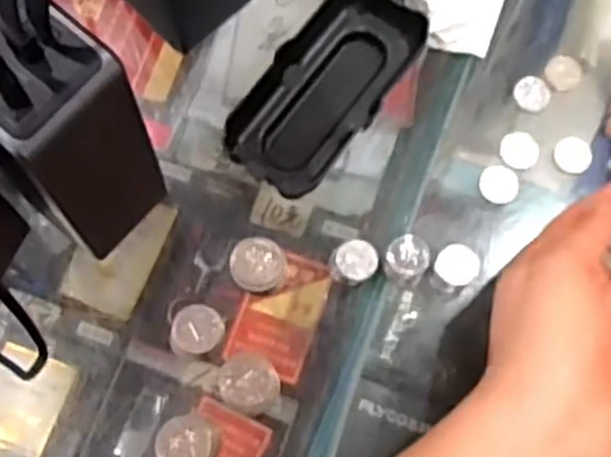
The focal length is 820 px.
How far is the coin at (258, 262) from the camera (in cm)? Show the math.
Edge pixels: (228, 266), (288, 266)
Physical size ~ 2.7 cm
Size in pixels = 288 - 228 = 60 px
Depth = focal length * physical size / size in pixels = 820 * 2.7 / 60 = 36.9 cm
